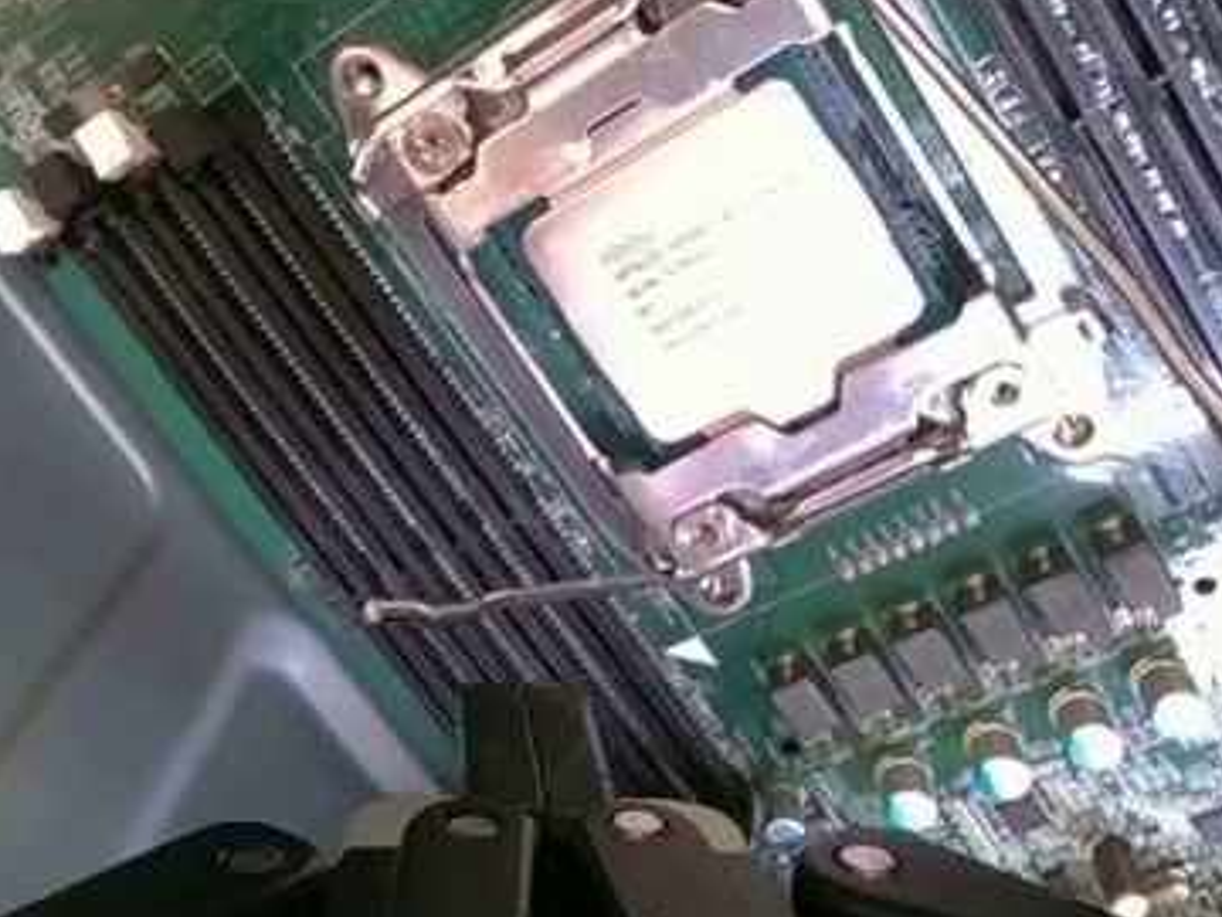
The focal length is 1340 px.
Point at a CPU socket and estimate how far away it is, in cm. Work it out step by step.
Pixel: (738, 259)
Edge pixels: (509, 397), (945, 95)
Apparent span = √((945 − 509)² + (397 − 95)²) = 530 px
Actual span ≈ 7.3 cm
Distance = focal length × actual span ÷ apparent span = 1340 × 7.3 ÷ 530 = 18.5 cm
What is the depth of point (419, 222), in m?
0.19
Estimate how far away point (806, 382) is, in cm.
18.4
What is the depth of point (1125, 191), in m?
0.17
